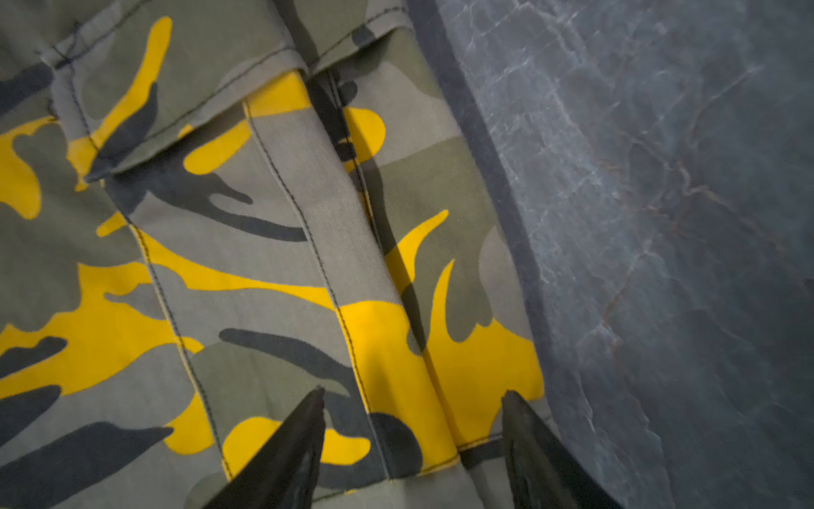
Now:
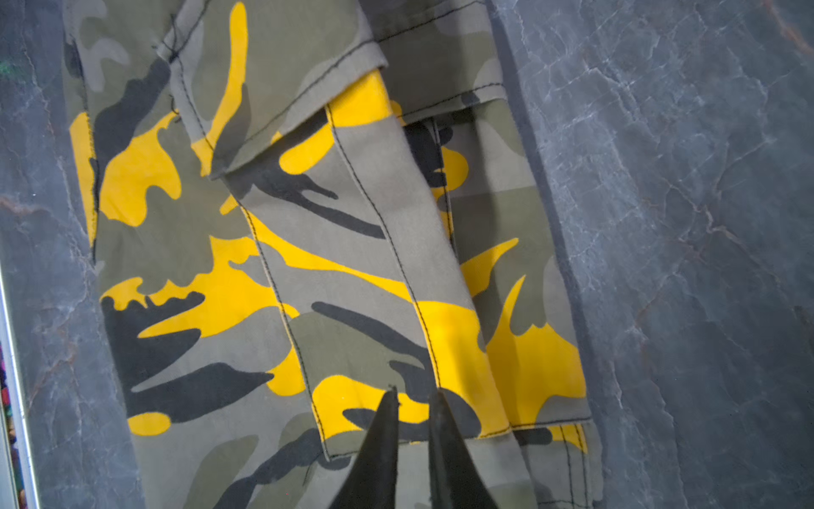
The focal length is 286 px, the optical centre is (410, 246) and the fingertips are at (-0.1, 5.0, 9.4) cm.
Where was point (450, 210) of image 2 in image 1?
[365, 189]
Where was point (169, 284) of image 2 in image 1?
[10, 330]
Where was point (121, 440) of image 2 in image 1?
out of view
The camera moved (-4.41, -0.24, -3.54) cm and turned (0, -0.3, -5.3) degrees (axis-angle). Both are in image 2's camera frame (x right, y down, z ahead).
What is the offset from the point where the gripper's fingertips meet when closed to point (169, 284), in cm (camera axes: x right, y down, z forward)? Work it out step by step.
In image 1: (10, 330)
Lens distortion: small
Corrected for the turn = (10, 330) rotated by (0, 0.3, 5.3) degrees = (8, 292)
Parallax in x = 8 − 169 = -161 px
Pixels from centre = 8 − 410 = -402 px
Depth = (focal length × move right − pixels from centre × move ahead) / parallax = (286 × (-4.41) − (-402) × (-3.54)) / (-161) = (-1261.26 − 1423.08) / (-161) = -2684.34 / (-161) = 16.7 cm
Right of the camera ≈ -14.2 cm
Down from the camera ≈ 2.1 cm
Offset = (right, down, depth) − fingertips = (-14.2, 2.1, 16.7) − (-0.1, 5.0, 9.4) = (-14.1, -2.9, 7.3) cm
Between the fingers? no
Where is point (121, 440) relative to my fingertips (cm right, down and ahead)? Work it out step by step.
In image 1: out of view, so can't triangulate
Depth by eye ≈ 18.6 cm
Right of the camera ≈ -18.9 cm
Down from the camera ≈ 11.9 cm
Offset = (right, down, depth) − fingertips = (-18.9, 11.9, 18.6) − (-0.1, 5.0, 9.4) = (-18.8, 6.9, 9.2) cm
Between the fingers? no
